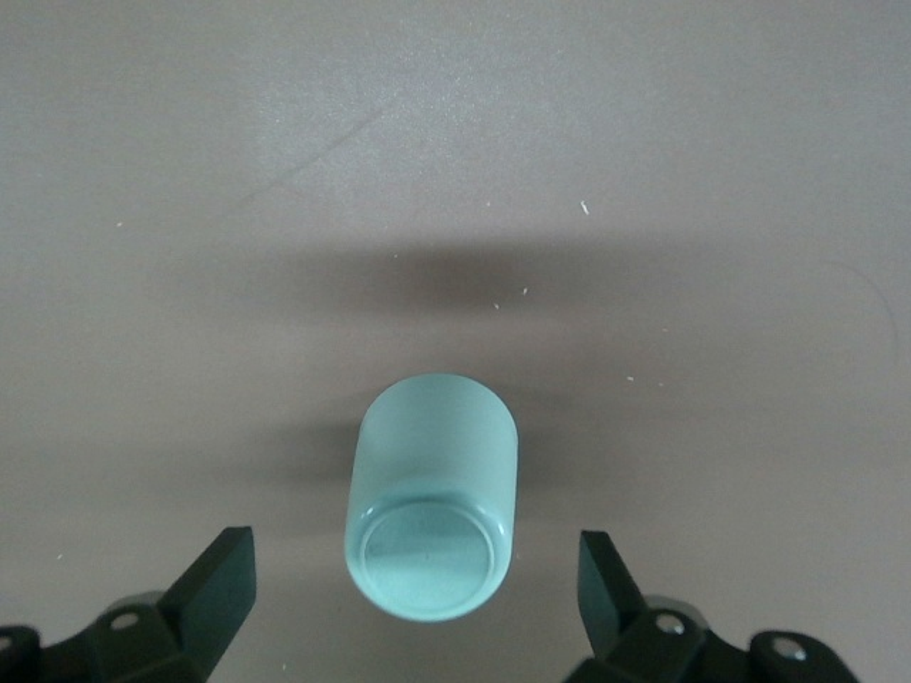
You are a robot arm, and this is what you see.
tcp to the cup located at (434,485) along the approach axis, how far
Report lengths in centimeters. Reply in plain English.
1.3 cm more.
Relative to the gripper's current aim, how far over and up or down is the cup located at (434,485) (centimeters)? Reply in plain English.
Needs 0.3 cm right and 1.3 cm up to point at the cup located at (434,485).
